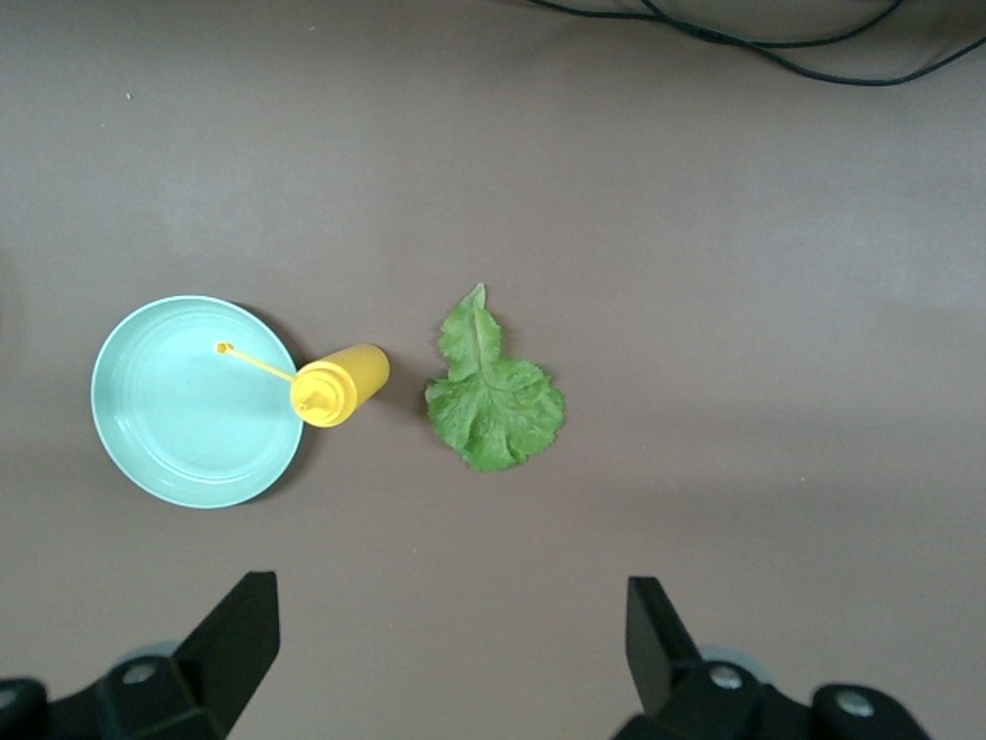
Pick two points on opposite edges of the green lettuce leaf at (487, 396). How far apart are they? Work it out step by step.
Physical span ≈ 14.3 cm
Edges: (440, 331), (529, 455)
Span in the image = √((529 − 440)² + (455 − 331)²) = 153 px
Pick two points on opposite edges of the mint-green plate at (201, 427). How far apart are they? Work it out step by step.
Physical span ≈ 19.7 cm
Edges: (179, 296), (211, 506)
Span in the image = √((211 − 179)² + (506 − 296)²) = 212 px
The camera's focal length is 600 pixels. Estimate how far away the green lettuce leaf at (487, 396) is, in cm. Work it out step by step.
Distance = focal length × physical span / span in the image = 600 × 14.3 / 153 = 56.1 cm
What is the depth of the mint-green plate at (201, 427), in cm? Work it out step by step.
Distance = focal length × physical span / span in the image = 600 × 19.7 / 212 = 55.8 cm
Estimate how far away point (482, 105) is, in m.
0.528
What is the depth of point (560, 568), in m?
0.582
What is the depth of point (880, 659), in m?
0.587
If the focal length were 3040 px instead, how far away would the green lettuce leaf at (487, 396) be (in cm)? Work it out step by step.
Distance = focal length × physical span / span in the image = 3040 × 14.3 / 153 = 284.1 cm
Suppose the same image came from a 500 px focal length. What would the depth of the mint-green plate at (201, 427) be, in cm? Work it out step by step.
Distance = focal length × physical span / span in the image = 500 × 19.7 / 212 = 46.5 cm
